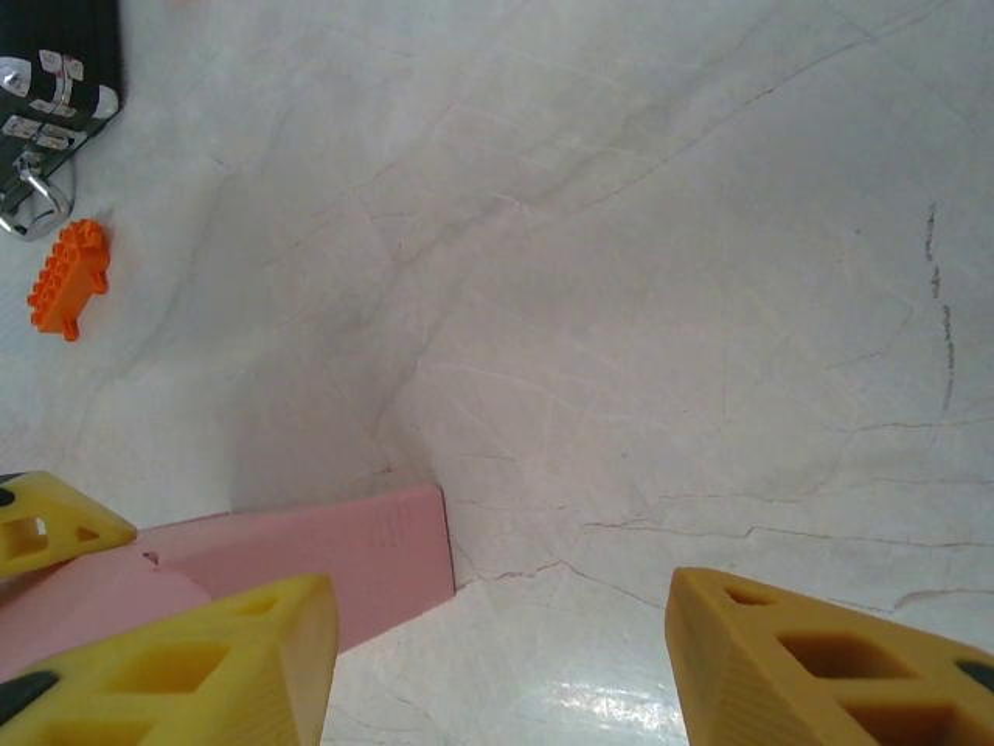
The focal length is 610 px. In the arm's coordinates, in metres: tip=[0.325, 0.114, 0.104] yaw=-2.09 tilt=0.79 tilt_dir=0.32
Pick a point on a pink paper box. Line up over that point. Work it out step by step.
Pink paper box: at (334, 552)
Where the gripper would land: (702, 511)
Error right in the image ≈ -0.096 m
Error up in the image ≈ -0.016 m
Image right, in the arm's axes = (cos(yaw), sin(yaw)) = (cos(-2.09), sin(-2.09)) = (-0.496, -0.868)
Image up, in the arm's axes = (-sin(yaw), cos(yaw)) = (0.868, -0.496)
Move = error right × image right + error up × image up = -0.096 × (-0.496, -0.868) + (-0.016) × (0.868, -0.496) = (0.034, 0.091) m
New position = tip + move = (0.325, 0.114) + (0.034, 0.091) = (0.359, 0.205) m
Distance to move = √(0.034² + 0.091²) = 0.097 m
Lined up before the move (within 0.02 m)? 0.097 ≥ 0.02, so no
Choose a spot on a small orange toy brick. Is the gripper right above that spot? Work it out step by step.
Small orange toy brick: at (70, 277)
Where the gripper would land: (702, 511)
Error right in the image ≈ -0.421 m
Error up in the image ≈ 0.116 m
Image right, in the arm's axes = (cos(yaw), sin(yaw)) = (cos(-2.09), sin(-2.09)) = (-0.496, -0.868)
Image up, in the arm's axes = (-sin(yaw), cos(yaw)) = (0.868, -0.496)
Move = error right × image right + error up × image up = -0.421 × (-0.496, -0.868) + 0.116 × (0.868, -0.496) = (0.310, 0.308) m
New position = tip + move = (0.325, 0.114) + (0.310, 0.308) = (0.635, 0.422) m
Distance to move = √(0.310² + 0.308²) = 0.437 m
Lined up (within 0.02 m)? 0.437 ≥ 0.02, so no
